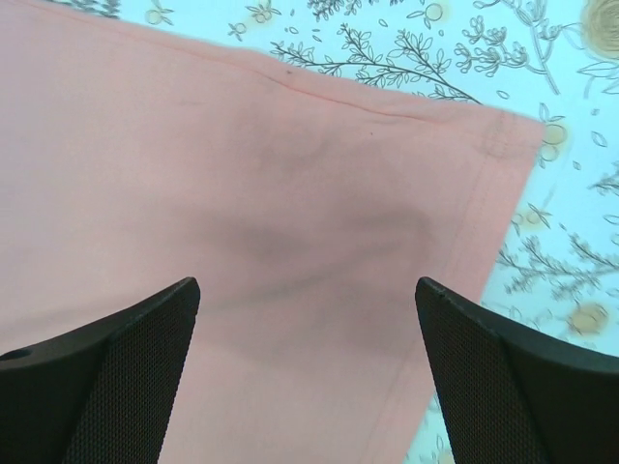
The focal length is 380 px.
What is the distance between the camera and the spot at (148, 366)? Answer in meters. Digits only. 0.10
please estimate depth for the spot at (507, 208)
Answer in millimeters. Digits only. 213
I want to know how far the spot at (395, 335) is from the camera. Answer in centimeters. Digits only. 23
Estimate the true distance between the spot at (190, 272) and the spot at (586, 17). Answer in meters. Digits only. 0.26
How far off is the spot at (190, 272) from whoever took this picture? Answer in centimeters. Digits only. 23
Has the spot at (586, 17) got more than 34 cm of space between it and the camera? no
